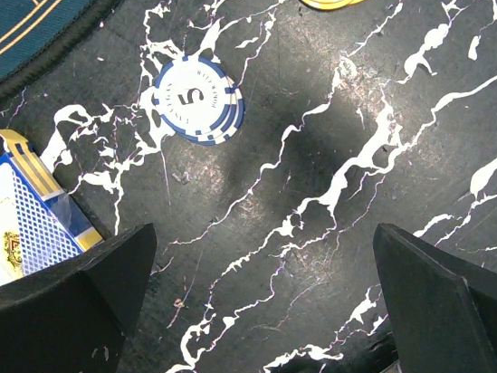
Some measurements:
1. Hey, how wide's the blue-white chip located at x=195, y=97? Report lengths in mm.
40 mm.
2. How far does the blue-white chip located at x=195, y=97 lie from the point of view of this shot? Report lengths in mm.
200 mm.
